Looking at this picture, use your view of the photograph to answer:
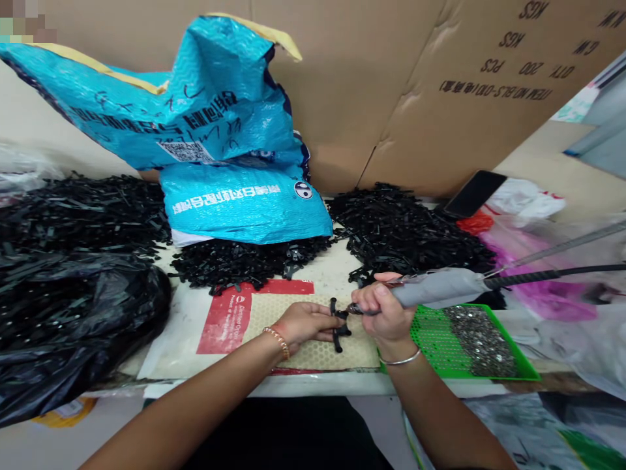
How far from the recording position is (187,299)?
0.387 meters

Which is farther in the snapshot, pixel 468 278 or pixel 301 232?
pixel 301 232

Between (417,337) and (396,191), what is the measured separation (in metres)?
0.474

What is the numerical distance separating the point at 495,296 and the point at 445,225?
0.223 m

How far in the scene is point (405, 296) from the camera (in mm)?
261

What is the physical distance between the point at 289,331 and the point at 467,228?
608 mm

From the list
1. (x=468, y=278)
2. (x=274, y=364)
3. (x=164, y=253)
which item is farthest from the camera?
(x=164, y=253)

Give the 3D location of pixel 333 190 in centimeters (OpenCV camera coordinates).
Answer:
(6.1, -18.4, 64.6)

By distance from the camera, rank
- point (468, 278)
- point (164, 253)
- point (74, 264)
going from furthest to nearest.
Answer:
point (164, 253)
point (74, 264)
point (468, 278)

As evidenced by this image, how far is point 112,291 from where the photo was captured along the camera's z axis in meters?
0.265

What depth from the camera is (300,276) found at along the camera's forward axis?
46.7 cm

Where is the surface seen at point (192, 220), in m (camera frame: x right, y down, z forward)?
(-0.238, -0.038, 0.380)

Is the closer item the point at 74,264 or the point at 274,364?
the point at 274,364

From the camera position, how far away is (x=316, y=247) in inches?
18.78

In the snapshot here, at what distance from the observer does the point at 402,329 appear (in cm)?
27.1

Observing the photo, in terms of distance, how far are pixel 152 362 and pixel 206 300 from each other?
0.135 m

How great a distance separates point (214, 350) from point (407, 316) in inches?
12.44

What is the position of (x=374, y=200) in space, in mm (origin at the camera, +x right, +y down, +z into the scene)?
(169, -130, 592)

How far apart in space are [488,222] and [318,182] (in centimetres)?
49.7

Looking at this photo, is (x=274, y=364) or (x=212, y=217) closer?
(x=274, y=364)

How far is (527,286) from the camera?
0.464 m

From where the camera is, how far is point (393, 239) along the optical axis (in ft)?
1.700

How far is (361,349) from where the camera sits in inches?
14.18
